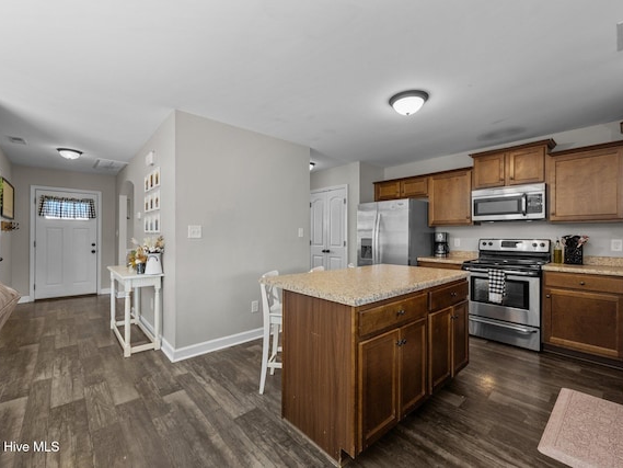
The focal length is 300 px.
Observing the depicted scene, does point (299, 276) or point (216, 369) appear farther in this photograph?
point (216, 369)

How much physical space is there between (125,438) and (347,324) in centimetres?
151

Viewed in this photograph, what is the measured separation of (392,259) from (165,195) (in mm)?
3010

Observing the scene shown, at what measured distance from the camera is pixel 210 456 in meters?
1.64

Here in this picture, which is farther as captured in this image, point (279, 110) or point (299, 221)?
point (299, 221)

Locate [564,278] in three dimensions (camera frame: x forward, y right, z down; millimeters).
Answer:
(2971, 2486, 441)

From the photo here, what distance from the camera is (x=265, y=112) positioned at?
9.69ft

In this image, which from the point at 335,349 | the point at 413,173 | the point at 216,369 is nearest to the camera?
the point at 335,349

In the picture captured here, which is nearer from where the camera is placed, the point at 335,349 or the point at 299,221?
the point at 335,349

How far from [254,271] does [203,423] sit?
69.8 inches

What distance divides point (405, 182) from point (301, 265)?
6.90ft

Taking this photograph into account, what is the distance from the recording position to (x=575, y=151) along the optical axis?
3174 mm

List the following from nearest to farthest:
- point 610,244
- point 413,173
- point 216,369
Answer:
point 216,369 < point 610,244 < point 413,173

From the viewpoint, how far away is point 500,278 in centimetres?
327

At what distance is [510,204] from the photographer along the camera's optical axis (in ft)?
11.7

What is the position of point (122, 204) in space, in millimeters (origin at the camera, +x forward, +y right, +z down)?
(5815, -3675, -575)

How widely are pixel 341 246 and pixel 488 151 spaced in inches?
100

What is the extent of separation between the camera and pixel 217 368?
2701mm

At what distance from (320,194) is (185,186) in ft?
9.73

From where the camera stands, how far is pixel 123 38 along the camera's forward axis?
6.11 ft

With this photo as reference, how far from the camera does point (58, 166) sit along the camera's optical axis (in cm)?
523

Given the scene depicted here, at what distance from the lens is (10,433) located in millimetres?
1795

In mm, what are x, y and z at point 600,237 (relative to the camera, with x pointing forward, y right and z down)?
(3275, 3130, 35)
